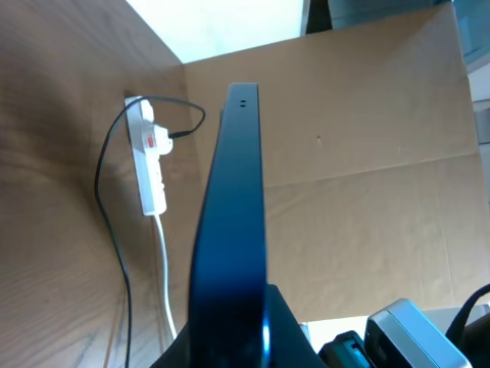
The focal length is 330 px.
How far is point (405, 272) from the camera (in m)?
0.90
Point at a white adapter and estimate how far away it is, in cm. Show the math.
Location: (148, 134)
Endpoints: (144, 100), (163, 212)
Size in the image = sqrt((163 - 144)**2 + (212 - 100)**2) = 114 px
True size ~ 20.1 cm
Distance from the camera = focal length * true size / size in the image = 330 * 20.1 / 114 = 58.2 cm
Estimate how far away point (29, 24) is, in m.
0.37
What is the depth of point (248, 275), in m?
0.06
